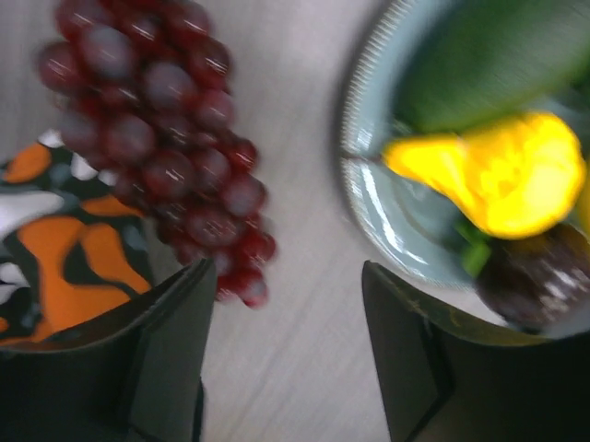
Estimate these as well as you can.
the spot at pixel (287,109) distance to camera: 20.8 cm.
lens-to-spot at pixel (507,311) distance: 20.7 cm.
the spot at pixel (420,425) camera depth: 8.4 cm.
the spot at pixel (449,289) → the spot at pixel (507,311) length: 7.2 cm.
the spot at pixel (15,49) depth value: 18.3 cm.
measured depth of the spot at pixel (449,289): 27.9 cm.
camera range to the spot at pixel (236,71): 19.6 cm.
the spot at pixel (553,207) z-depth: 17.4 cm.
